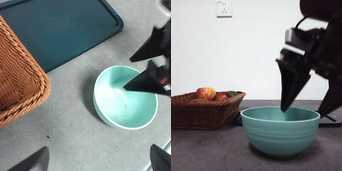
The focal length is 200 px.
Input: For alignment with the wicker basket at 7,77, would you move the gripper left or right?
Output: Left
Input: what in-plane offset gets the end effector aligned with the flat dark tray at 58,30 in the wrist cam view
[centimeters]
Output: 8.6cm to the left, 7.1cm up
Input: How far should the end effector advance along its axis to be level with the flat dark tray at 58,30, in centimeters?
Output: 32.4cm
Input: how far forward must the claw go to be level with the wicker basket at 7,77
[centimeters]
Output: 21.6cm
